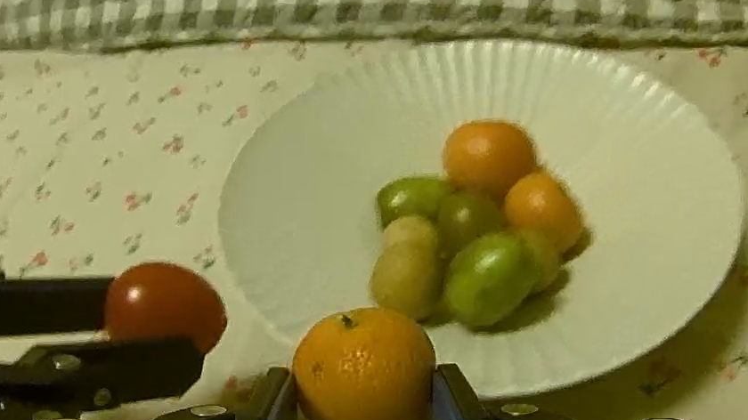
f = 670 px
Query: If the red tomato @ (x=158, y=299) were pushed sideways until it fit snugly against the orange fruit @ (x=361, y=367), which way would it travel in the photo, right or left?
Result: right
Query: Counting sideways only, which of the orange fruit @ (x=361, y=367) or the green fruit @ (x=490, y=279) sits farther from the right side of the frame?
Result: the orange fruit
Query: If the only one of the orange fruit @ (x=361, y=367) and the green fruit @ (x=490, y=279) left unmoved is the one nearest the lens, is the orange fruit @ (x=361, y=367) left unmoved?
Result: yes
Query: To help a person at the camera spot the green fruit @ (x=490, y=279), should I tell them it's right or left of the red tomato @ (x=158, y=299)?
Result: right
